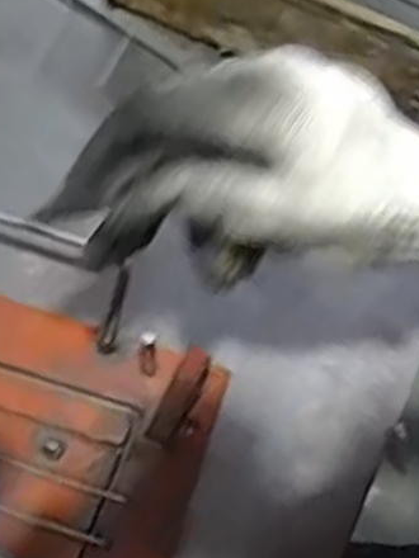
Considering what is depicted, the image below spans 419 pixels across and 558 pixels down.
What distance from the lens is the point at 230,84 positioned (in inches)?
12.47

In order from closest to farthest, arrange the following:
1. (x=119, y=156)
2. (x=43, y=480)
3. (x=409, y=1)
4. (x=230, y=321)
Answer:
(x=119, y=156) → (x=43, y=480) → (x=230, y=321) → (x=409, y=1)

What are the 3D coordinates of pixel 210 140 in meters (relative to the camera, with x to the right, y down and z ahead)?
(0.000, -0.044, 0.315)

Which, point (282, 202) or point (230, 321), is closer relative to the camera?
point (282, 202)

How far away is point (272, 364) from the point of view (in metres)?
0.477

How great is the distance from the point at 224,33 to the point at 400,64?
4.49 inches

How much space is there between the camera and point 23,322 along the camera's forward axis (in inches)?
18.61

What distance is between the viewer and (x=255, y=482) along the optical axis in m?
0.451

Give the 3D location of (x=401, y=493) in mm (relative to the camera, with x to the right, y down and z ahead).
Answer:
(224, 251, 1153)

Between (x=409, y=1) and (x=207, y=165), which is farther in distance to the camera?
(x=409, y=1)

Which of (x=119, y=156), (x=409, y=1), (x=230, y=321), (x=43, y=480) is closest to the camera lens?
(x=119, y=156)

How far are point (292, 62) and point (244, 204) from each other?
49 mm

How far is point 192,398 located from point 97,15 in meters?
0.254

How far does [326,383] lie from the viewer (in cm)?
47.4

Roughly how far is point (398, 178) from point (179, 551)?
20.0cm

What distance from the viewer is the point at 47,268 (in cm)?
49.6

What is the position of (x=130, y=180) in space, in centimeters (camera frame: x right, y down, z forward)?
(-2.6, -3.3, 32.8)

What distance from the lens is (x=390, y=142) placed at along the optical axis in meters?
0.333

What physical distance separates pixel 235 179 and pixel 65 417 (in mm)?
175

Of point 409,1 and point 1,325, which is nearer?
point 1,325

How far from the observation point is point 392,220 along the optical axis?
32.5cm

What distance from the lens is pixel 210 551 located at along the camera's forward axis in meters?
0.438

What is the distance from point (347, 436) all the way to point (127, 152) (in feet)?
0.683
